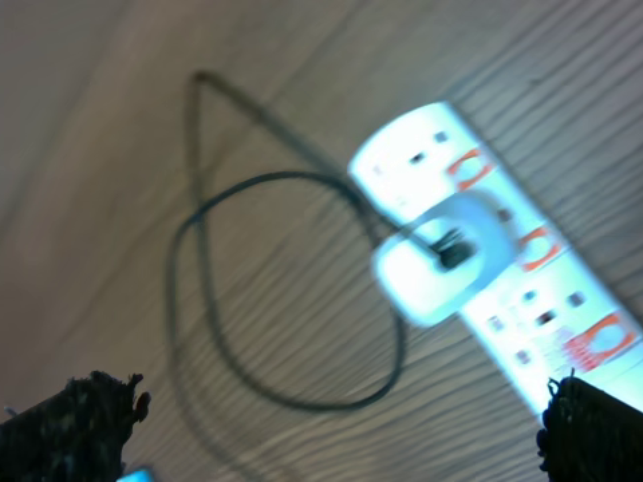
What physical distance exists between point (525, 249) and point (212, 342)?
0.887 feet

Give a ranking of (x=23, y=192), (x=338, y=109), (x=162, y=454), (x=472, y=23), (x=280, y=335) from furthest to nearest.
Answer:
(x=23, y=192), (x=162, y=454), (x=280, y=335), (x=338, y=109), (x=472, y=23)

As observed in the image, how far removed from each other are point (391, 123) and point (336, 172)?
62mm

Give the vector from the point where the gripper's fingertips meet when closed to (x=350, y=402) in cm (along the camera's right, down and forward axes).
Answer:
(1.7, 8.3, 22.2)

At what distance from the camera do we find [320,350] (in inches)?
12.79

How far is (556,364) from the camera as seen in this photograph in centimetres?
21.8

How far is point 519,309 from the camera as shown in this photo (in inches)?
8.81

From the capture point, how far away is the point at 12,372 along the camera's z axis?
575 mm

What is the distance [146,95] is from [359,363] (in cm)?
29.1

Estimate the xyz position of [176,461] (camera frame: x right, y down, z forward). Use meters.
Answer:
(-0.140, 0.214, 0.428)

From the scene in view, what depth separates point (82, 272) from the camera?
0.468 metres

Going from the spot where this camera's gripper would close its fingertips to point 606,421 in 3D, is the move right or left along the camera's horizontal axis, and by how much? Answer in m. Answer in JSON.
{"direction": "right", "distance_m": 0.045}

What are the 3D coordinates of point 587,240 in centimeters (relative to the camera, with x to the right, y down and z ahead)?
(14.3, 0.0, 22.6)

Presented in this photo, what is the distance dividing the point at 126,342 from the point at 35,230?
7.17 inches

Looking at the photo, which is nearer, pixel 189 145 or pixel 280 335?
pixel 280 335

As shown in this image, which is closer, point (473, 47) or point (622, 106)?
point (622, 106)

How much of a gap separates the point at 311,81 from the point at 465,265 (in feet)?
0.572

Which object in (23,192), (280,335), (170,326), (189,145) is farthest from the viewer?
(23,192)

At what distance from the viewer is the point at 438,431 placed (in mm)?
284

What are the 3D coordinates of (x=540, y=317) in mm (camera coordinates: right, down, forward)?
(114, 40, 219)

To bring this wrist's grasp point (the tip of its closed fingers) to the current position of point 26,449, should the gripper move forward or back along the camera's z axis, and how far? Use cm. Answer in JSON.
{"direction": "back", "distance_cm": 2.8}

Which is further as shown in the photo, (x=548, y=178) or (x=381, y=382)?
(x=381, y=382)

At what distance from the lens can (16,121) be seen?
1.410ft

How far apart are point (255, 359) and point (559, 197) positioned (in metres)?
0.255

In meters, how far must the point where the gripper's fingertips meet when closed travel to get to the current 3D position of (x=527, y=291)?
0.163

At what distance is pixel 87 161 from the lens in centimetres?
44.2

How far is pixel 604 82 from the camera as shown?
213 millimetres
